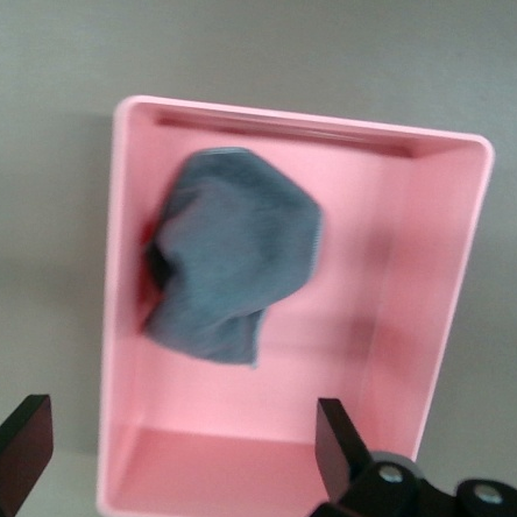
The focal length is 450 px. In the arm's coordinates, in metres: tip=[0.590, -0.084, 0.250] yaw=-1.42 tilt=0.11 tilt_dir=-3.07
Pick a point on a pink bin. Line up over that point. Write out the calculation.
Pink bin: pixel (206, 440)
Where the gripper would land: (202, 276)
Error right in the image ≈ -0.003 m
Error up in the image ≈ -0.190 m
Image right, in the arm's axes = (cos(yaw), sin(yaw)) = (cos(-1.42), sin(-1.42)) = (0.150, -0.989)
Image up, in the arm's axes = (-sin(yaw), cos(yaw)) = (0.989, 0.150)
Move = error right × image right + error up × image up = -0.003 × (0.150, -0.989) + (-0.190) × (0.989, 0.150) = (-0.188, -0.026) m
Goal = tip + move = (0.590, -0.084) + (-0.188, -0.026) = (0.402, -0.110) m
Distance to move = √((-0.188)² + (-0.026)²) = 0.190 m
Lined up before the move (within 0.02 m)? 0.190 ≥ 0.02, so no
